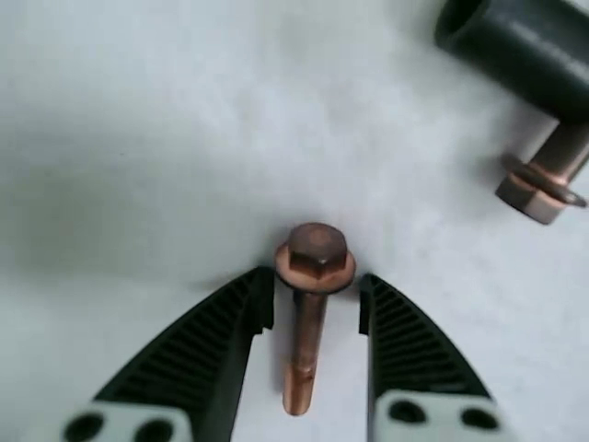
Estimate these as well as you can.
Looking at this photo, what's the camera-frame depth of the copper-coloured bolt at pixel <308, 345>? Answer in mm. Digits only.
123
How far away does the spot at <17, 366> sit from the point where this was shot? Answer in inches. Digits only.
5.5
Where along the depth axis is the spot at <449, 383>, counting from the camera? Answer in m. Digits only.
0.082
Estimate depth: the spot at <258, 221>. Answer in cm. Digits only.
11.1
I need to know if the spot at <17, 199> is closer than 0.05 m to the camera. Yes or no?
No.
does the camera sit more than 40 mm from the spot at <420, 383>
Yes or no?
Yes.
